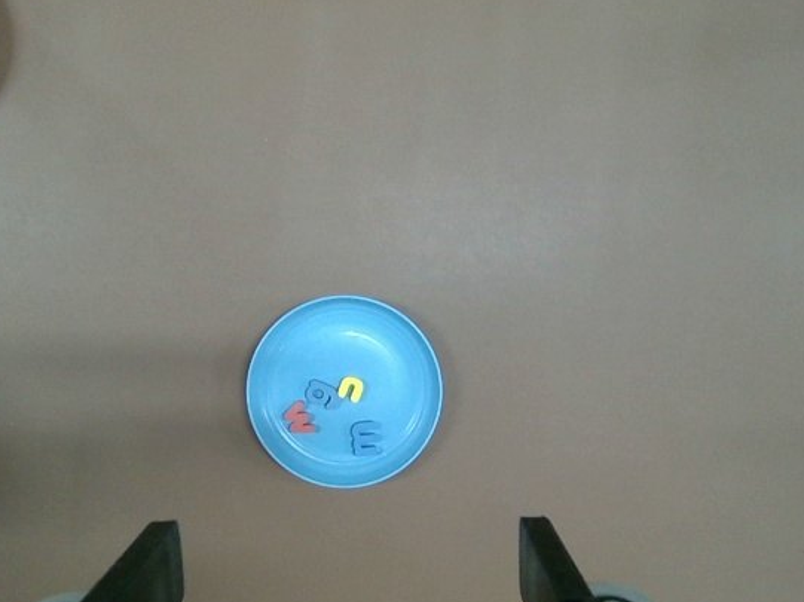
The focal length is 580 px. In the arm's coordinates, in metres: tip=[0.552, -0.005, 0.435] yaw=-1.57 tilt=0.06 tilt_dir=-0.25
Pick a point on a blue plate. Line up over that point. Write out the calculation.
Blue plate: at (387, 354)
Where the gripper would land: (369, 351)
Offset right in the picture ~ 0.018 m
Offset up in the picture ~ -0.004 m
Picture right, in the arm's axes = (cos(yaw), sin(yaw)) = (cos(-1.57), sin(-1.57)) = (0.001, -1.000)
Picture up, in the arm's axes = (-sin(yaw), cos(yaw)) = (1.000, 0.001)
Move = offset right * picture right + offset up * picture up = 0.018 * (0.001, -1.000) + (-0.004) * (1.000, 0.001) = (-0.004, -0.018) m
New position = tip + move = (0.552, -0.005) + (-0.004, -0.018) = (0.548, -0.023) m
Length of the move = sqrt((-0.004)**2 + (-0.018)**2) = 0.018 m
Lined up before the move (within 0.02 m)? 0.018 < 0.02, so yes
